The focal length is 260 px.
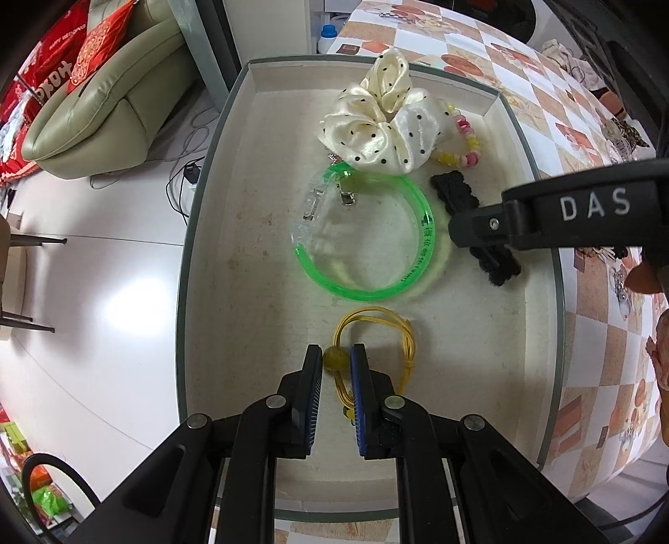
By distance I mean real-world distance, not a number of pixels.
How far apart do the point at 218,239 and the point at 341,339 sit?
92mm

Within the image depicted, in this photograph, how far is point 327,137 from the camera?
0.379ft

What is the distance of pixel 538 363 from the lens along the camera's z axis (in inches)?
4.95

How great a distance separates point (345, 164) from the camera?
13.1cm

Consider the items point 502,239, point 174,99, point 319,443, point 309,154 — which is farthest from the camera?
point 174,99

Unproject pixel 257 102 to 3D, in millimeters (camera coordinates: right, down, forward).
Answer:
(-64, -148, 163)

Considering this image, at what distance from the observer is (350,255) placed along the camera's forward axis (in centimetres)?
14.2

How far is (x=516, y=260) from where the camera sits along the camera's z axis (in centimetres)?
13.6

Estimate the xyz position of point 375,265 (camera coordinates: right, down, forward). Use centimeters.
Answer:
(2.1, -1.2, 14.2)

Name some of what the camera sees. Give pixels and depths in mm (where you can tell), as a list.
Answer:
- green bangle (368, 293)
- cream-lined box (182, 293): 107 mm
- yellow cord bracelet (379, 319)
- dotted cream scrunchie (376, 134): 119 mm
- sofa (105, 105)

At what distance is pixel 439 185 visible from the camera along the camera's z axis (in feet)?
0.477

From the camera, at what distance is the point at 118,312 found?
26.80 inches

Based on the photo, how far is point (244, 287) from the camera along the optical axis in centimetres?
13.9

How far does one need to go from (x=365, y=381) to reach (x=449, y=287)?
8.3 cm

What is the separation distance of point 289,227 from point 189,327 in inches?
3.08

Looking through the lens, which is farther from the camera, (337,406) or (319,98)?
(319,98)

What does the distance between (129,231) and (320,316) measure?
39.02 inches

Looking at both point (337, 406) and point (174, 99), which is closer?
point (337, 406)
